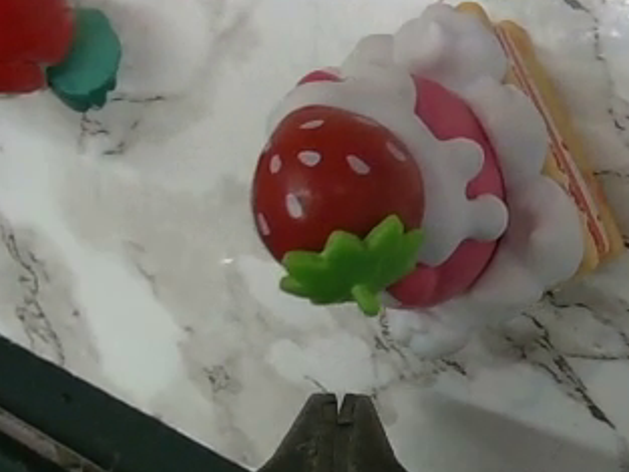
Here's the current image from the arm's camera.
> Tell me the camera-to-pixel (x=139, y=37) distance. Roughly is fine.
19 cm, roughly.
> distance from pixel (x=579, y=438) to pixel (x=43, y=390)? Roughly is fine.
I get 15 cm.
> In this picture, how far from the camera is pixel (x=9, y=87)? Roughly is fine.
Pixel (x=9, y=87) sits about 17 cm away.
